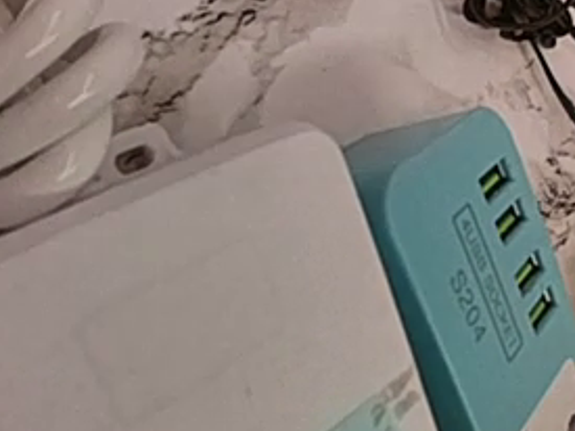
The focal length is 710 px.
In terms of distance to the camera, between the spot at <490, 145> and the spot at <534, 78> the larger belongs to the spot at <534, 78>.
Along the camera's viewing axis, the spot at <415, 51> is 180 mm out.
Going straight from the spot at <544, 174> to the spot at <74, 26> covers 173 mm.
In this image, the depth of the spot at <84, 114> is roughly 85 mm.
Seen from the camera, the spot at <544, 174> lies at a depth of 217 mm.
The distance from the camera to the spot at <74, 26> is 82 mm.
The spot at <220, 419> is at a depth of 88 mm.
